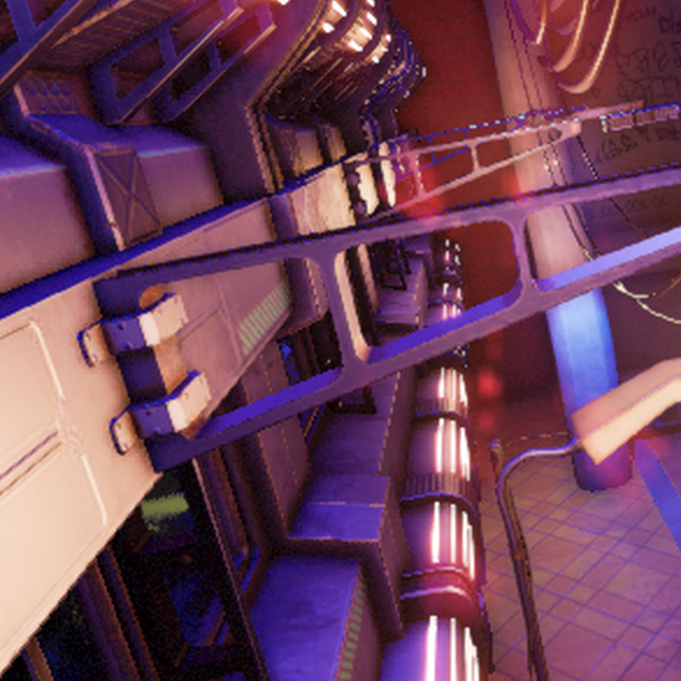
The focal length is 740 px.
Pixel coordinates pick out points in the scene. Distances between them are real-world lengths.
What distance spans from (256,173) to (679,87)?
581 inches

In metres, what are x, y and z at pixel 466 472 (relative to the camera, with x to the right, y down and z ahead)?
(1.32, 1.34, 7.57)

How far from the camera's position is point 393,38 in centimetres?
883

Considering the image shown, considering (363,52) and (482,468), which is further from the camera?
(482,468)

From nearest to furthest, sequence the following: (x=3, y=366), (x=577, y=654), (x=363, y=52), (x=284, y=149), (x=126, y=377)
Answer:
(x=3, y=366) → (x=126, y=377) → (x=284, y=149) → (x=363, y=52) → (x=577, y=654)

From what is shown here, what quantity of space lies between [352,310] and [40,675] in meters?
1.22

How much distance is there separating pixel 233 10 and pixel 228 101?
0.97m

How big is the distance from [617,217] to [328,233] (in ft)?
52.8

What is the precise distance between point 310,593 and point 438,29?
16.5 m

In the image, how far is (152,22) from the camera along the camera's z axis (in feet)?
10.1

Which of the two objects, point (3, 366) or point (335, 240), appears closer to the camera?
point (3, 366)

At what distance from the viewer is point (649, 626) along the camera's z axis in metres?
10.8

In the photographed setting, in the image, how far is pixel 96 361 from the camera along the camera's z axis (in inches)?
89.6

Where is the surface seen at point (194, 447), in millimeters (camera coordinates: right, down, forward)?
(-420, 322, 2467)

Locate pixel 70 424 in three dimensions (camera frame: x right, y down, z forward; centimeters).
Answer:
(-66, 21, 213)

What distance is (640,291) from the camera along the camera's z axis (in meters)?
16.8

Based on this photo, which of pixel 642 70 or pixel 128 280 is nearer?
pixel 128 280

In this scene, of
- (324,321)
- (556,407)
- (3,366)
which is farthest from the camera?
(556,407)

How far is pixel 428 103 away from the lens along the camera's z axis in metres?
18.6

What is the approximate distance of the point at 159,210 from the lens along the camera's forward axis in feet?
11.9

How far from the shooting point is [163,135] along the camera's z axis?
13.4 ft

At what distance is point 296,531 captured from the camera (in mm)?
5030

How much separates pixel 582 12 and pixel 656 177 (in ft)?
27.5
